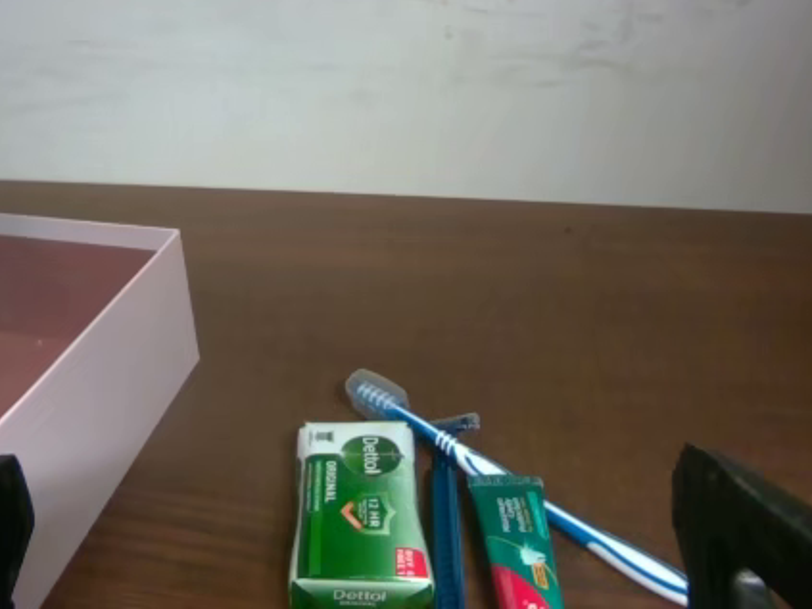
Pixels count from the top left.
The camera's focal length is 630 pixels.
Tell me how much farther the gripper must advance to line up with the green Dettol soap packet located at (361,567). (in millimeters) 95
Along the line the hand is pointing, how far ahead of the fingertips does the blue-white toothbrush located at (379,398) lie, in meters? 0.20
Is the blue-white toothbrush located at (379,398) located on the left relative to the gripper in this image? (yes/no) No
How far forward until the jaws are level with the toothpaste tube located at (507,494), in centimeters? 14
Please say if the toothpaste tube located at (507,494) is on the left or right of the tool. right
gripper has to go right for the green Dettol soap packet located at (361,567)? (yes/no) Yes
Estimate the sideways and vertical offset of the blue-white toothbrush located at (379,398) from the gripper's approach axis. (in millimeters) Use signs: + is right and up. 26, -133
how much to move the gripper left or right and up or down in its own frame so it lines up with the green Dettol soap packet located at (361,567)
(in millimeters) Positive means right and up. 12, -133
